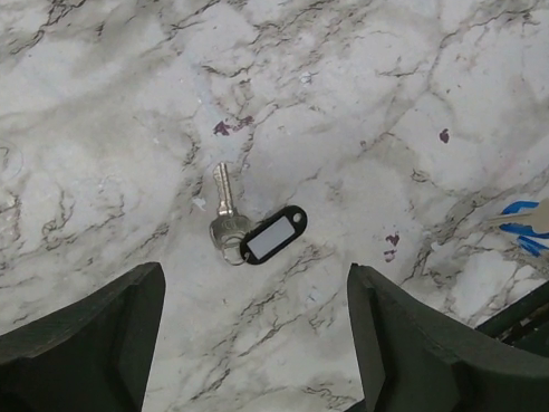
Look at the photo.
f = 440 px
The spot at pixel 225,245 sits 26.9 cm from the camera.
Straight-line distance, the spot at pixel 315,106 to the spot at pixel 325,371: 17.6 cm.
The depth of the spot at pixel 473,211 is 31.1 cm.
